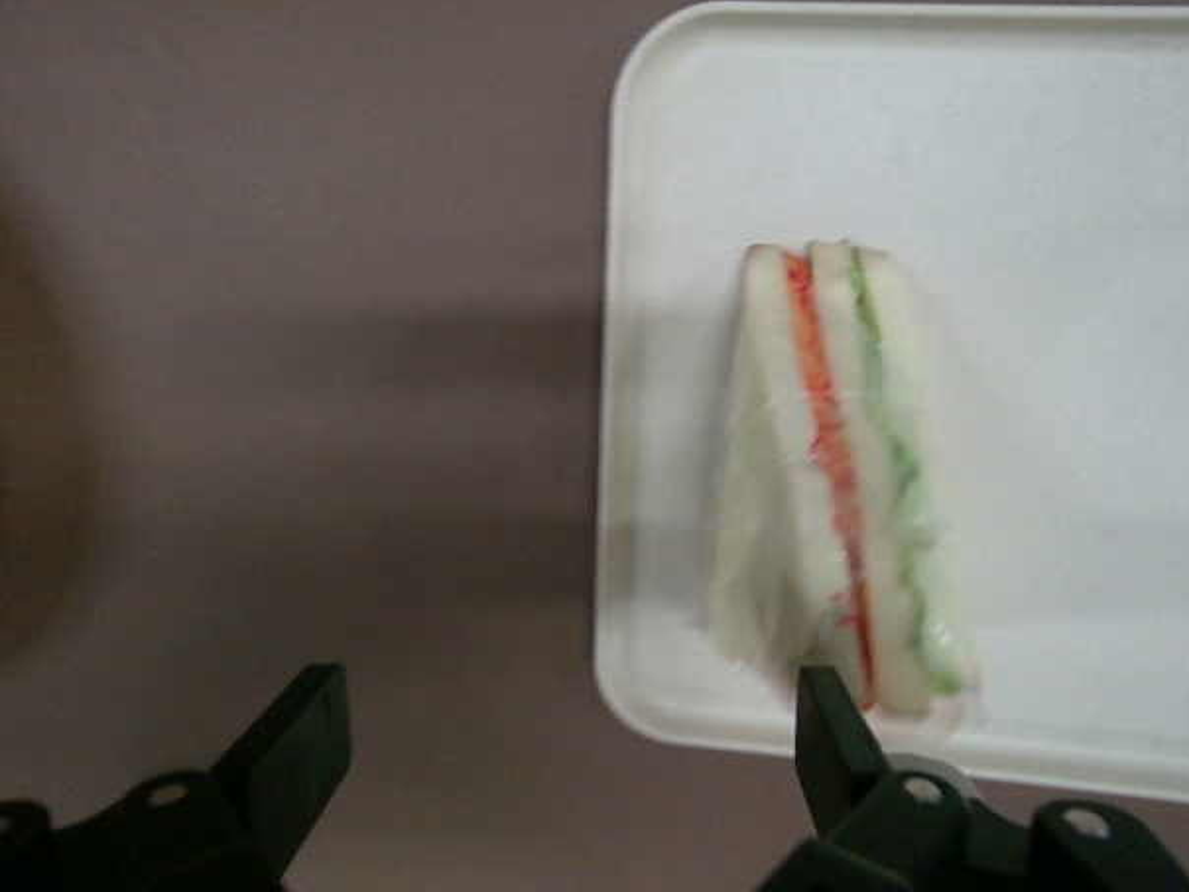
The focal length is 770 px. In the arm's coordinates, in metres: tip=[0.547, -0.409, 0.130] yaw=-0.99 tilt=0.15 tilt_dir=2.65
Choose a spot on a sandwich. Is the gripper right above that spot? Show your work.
Sandwich: pixel (835, 481)
Going straight down, the gripper lands at: (645, 488)
Offset right in the picture ≈ 0.061 m
Offset up in the picture ≈ 0.023 m
Picture right, in the arm's axes = (cos(yaw), sin(yaw)) = (cos(-0.99), sin(-0.99)) = (0.549, -0.836)
Picture up, in the arm's axes = (-sin(yaw), cos(yaw)) = (0.836, 0.549)
Move = offset right · picture right + offset up · picture up = 0.061 · (0.549, -0.836) + 0.023 · (0.836, 0.549) = (0.053, -0.038) m
New position = tip + move = (0.547, -0.409) + (0.053, -0.038) = (0.600, -0.447) m
Distance to move = √(0.053² + (-0.038)²) = 0.065 m
Lined up (within 0.02 m)? 0.065 ≥ 0.02, so no
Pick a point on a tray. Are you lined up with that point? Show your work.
Tray: pixel (1101, 186)
Going straight down, the gripper lands at: (645, 488)
Offset right in the picture ≈ 0.148 m
Offset up in the picture ≈ 0.106 m
Picture right, in the arm's axes = (cos(yaw), sin(yaw)) = (cos(-0.99), sin(-0.99)) = (0.549, -0.836)
Picture up, in the arm's axes = (-sin(yaw), cos(yaw)) = (0.836, 0.549)
Move = offset right · picture right + offset up · picture up = 0.148 · (0.549, -0.836) + 0.106 · (0.836, 0.549) = (0.170, -0.066) m
New position = tip + move = (0.547, -0.409) + (0.170, -0.066) = (0.717, -0.475) m
Distance to move = √(0.170² + (-0.066)²) = 0.182 m
Lined up (within 0.02 m)? 0.182 ≥ 0.02, so no
